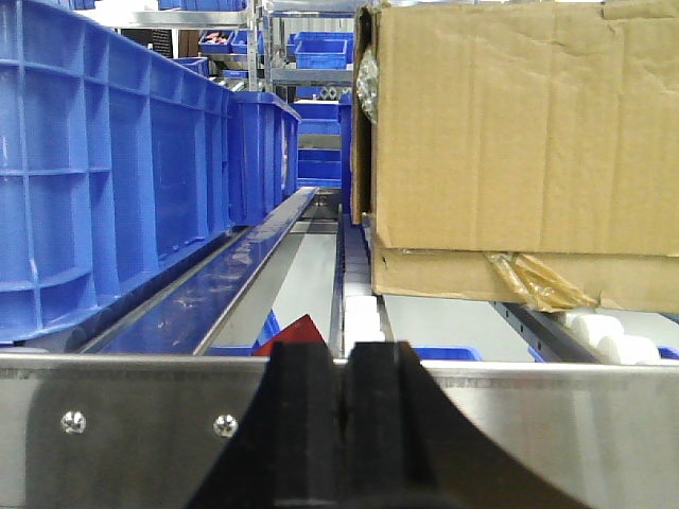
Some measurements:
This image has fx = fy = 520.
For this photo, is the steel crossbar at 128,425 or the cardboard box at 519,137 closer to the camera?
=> Depth-wise, of the steel crossbar at 128,425 and the cardboard box at 519,137, the nearer is the steel crossbar.
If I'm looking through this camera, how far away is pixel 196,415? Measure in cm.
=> From the lens, pixel 196,415 is about 18.5 centimeters away.
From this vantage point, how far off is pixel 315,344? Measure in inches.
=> Pixel 315,344 sits 4.5 inches from the camera.
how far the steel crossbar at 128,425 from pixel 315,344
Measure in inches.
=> Measured in 3D, the distance from the steel crossbar at 128,425 to pixel 315,344 is 4.0 inches.
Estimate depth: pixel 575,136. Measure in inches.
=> From the viewpoint of this photo, pixel 575,136 is 12.8 inches away.
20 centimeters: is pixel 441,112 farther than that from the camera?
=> Yes
